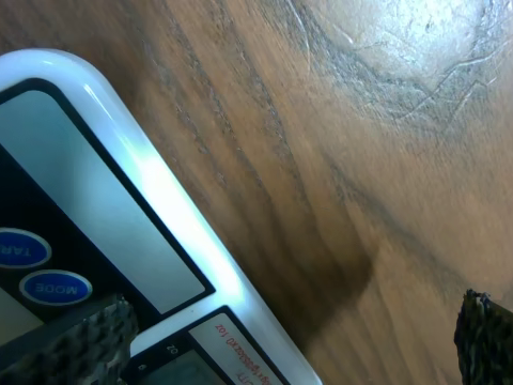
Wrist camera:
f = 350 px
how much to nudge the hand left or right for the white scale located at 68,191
Left: 0.053 m
